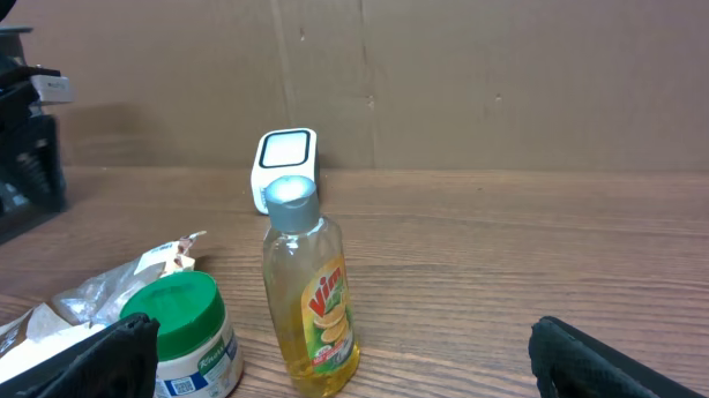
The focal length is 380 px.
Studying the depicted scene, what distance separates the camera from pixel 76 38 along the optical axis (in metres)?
0.704

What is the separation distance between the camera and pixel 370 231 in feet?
1.548

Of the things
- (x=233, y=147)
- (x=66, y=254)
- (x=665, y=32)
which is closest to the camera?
(x=665, y=32)

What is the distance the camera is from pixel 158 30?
0.646m

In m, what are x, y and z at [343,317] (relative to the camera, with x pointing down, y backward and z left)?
(0.081, -0.257, 0.008)

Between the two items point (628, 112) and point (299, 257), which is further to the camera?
point (628, 112)

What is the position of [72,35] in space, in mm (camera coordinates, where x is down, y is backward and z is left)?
(-314, -703, 540)

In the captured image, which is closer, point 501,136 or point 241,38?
point 501,136

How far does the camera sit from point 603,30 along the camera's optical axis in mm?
470

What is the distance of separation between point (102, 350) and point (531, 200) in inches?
20.20

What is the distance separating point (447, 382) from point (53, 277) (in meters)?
0.469

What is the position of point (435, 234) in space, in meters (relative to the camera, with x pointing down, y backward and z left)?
(0.043, -0.448, -0.097)

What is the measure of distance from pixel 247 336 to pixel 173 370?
0.092 m

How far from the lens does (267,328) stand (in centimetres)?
34.1

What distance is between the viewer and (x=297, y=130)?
0.578m

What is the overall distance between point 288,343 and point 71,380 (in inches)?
7.85

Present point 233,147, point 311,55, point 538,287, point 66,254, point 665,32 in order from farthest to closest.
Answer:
1. point 233,147
2. point 311,55
3. point 66,254
4. point 665,32
5. point 538,287

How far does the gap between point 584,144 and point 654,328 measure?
1.037 ft

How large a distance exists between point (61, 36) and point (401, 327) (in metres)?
0.837

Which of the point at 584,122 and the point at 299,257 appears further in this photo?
the point at 584,122

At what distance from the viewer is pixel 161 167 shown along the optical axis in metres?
0.776

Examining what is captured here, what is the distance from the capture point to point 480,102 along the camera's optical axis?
55.2cm

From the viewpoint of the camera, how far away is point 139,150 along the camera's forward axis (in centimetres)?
79.2
